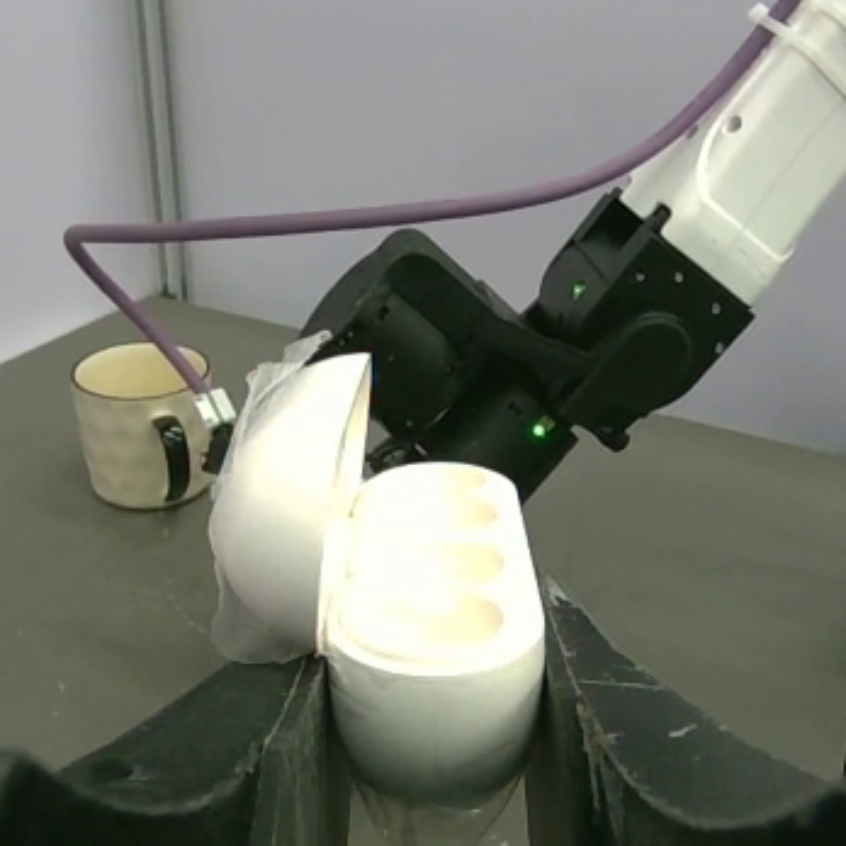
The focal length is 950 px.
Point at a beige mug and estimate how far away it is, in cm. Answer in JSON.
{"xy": [137, 414], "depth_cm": 58.8}
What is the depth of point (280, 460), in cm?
11.2
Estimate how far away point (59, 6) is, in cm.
82.2
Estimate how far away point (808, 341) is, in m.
0.789
